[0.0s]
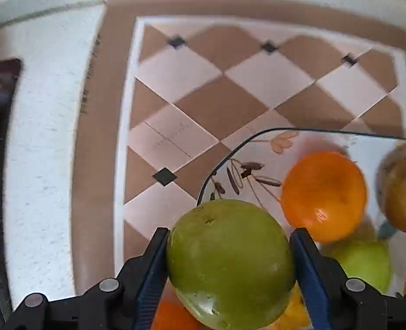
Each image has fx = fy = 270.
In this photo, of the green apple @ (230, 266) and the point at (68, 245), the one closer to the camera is the green apple @ (230, 266).
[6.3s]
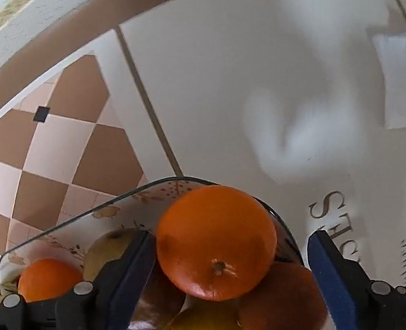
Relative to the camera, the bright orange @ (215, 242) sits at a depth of 5 in.
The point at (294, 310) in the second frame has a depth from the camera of 5 in.
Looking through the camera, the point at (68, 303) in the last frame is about 3 in away.
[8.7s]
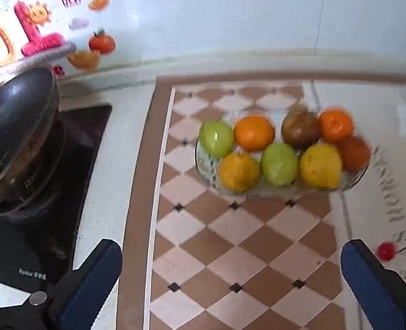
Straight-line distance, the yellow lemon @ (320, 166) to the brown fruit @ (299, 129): 3 in.
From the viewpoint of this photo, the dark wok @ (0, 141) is 18 in away.
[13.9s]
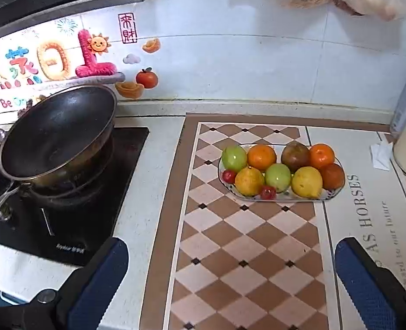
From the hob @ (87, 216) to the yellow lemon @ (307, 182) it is 18 in.
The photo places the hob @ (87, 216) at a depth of 21 in.
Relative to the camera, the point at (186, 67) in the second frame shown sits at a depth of 7 in.
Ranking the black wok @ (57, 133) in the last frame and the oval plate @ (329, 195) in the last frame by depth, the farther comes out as the black wok.
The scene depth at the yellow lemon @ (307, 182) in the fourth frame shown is 19 in.
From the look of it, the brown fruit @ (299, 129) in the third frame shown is 15 in from the camera.
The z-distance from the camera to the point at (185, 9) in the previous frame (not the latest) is 17 in.
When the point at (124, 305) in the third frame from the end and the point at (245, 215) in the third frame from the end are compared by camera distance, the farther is the point at (245, 215) in the third frame from the end.
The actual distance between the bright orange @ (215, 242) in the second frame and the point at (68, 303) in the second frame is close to 3 in.
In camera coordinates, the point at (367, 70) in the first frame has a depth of 9 in.
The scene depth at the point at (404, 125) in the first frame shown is 9 in.
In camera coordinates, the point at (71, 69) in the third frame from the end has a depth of 7 in.
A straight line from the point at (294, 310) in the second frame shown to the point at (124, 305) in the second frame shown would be 4 in long.
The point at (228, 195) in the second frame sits 5 in from the camera.
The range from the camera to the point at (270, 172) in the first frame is 8 in.
